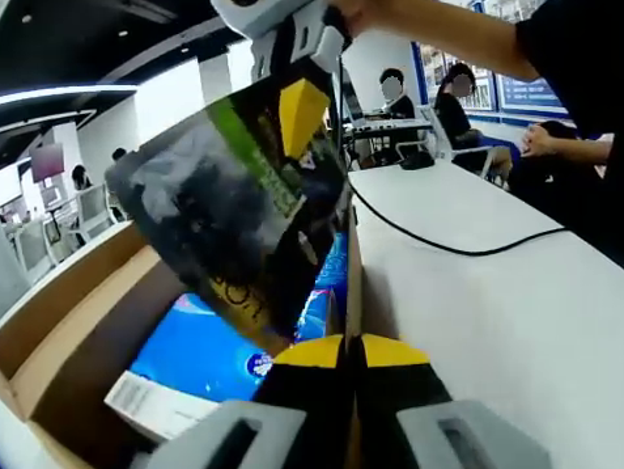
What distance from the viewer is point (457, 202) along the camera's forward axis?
0.410 meters

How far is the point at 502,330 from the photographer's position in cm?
16.8

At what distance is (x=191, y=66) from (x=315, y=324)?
5.683 metres

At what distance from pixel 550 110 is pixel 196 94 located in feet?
17.478

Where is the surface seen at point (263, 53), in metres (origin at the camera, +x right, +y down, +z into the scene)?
(-0.043, -0.144, 0.186)

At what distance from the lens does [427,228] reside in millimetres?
355

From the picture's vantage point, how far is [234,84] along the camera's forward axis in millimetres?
4307

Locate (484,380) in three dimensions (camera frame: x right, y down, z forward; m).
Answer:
(0.110, 0.100, 0.138)

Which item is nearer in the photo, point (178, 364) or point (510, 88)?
point (178, 364)

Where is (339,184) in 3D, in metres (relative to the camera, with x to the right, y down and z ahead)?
(0.020, -0.037, 0.202)

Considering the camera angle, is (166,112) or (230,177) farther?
(166,112)

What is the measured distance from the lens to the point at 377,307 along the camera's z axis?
0.785 ft

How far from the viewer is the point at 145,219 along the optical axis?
9.3 centimetres

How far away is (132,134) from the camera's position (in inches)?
184.11

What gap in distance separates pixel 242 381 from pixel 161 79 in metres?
6.015

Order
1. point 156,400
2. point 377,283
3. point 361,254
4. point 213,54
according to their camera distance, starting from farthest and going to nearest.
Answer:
point 213,54 → point 361,254 → point 377,283 → point 156,400

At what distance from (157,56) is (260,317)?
214.78 inches

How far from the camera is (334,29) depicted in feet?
0.497

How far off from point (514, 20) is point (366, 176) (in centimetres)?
215.0

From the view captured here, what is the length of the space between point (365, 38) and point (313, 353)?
5040 mm

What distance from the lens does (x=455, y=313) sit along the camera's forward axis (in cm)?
20.4

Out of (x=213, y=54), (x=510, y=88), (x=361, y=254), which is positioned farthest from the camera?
(x=213, y=54)

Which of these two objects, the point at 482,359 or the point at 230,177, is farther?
the point at 482,359
